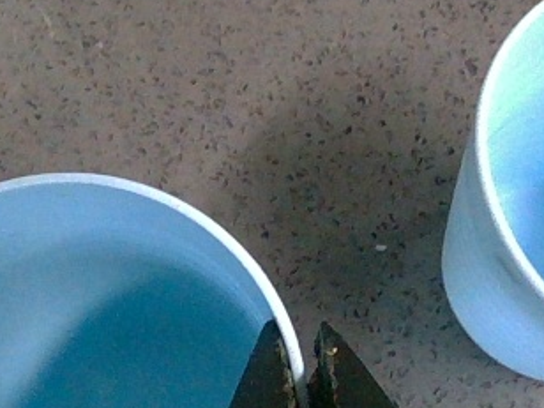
Could you check which is nearer to the camera, the spot at pixel (168, 89) or the spot at pixel (32, 265)? The spot at pixel (32, 265)
Could you check which is nearer to the camera, the spot at pixel (64, 246) or the spot at pixel (419, 361)? The spot at pixel (64, 246)
Could you check which is nearer to the camera, the spot at pixel (99, 234) or the spot at pixel (156, 29)? The spot at pixel (99, 234)
Along the viewing direction, how far away is the spot at pixel (513, 209)? A rough figure will do. 20cm
Please estimate how far the spot at pixel (156, 29) lies from the spot at pixel (513, 209). A rough figure will do. 12cm
